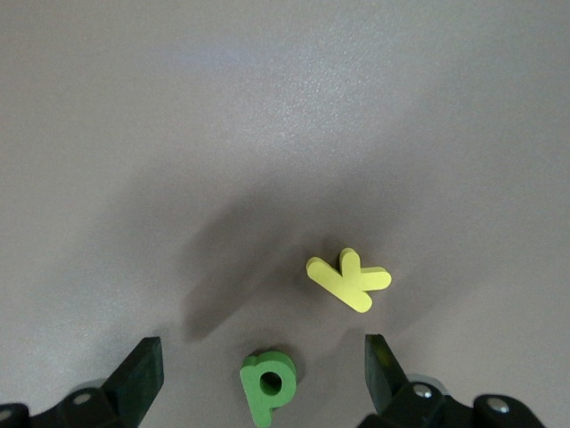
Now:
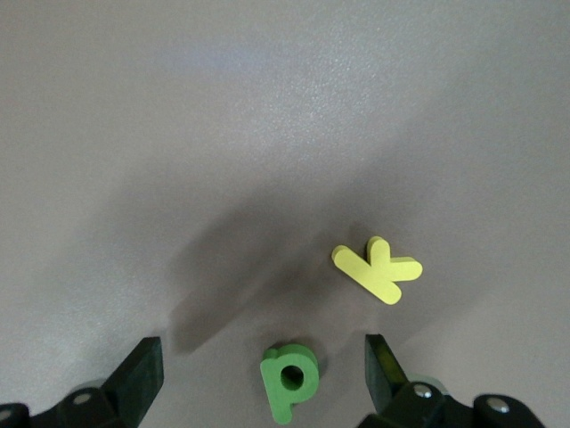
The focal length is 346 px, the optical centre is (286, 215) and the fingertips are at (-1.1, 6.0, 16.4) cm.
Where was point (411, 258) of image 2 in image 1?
[382, 267]
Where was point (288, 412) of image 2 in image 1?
[267, 416]
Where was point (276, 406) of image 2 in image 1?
[256, 410]
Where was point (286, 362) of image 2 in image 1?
[265, 369]
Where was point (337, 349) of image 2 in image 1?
[314, 356]
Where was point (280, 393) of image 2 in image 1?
[259, 398]
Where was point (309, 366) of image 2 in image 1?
[287, 373]
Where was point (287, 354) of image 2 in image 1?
[265, 361]
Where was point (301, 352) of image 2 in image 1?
[279, 359]
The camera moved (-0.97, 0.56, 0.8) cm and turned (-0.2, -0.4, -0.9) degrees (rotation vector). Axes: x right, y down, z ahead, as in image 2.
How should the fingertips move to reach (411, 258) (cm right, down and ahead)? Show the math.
In image 1: (382, 267)
Lens distortion: small
Corrected for the turn = (382, 267) rotated by (0.2, 0.4, 0.9) degrees = (384, 267)
Parallax in x = 384 - 411 = -27 px
Pixels from centre = 384 - 286 = 98 px
Depth = (focal length * move right - pixels from centre * move ahead) / parallax = (346 * (-0.97) - 98 * 0.8) / (-27) = (-335.62 - 78.4) / (-27) = -414.02 / (-27) = 15.3 cm
Right of the camera = (x - centre x) * depth / focal length = (411 - 286) * 15.3 / 346 = 5.5 cm
Down from the camera = (y - centre y) * depth / focal length = (258 - 215) * 15.3 / 346 = 1.9 cm
From the fingertips = (right, down, depth) - fingertips = (5.5, 1.9, 15.3) - (-1.1, 6.0, 16.4) = (6.6, -4.1, -1.1) cm
Between the fingers? no
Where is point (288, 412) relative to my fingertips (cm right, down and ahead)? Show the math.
In image 1: (267, 416)
Lens distortion: small
Corrected for the turn = (267, 416) rotated by (0.2, 0.4, 0.9) degrees = (266, 414)
Parallax in x = 266 - 288 = -22 px
Pixels from centre = 266 - 286 = -20 px
Depth = (focal length * move right - pixels from centre * move ahead) / parallax = (346 * (-0.97) - (-20) * 0.8) / (-22) = (-335.62 - (-16)) / (-22) = -319.62 / (-22) = 14.5 cm
Right of the camera = (x - centre x) * depth / focal length = (288 - 286) * 14.5 / 346 = 0.1 cm
Down from the camera = (y - centre y) * depth / focal length = (412 - 215) * 14.5 / 346 = 8.3 cm
From the fingertips = (right, down, depth) - fingertips = (0.1, 8.3, 14.5) - (-1.1, 6.0, 16.4) = (1.2, 2.3, -1.9) cm
Between the fingers? no
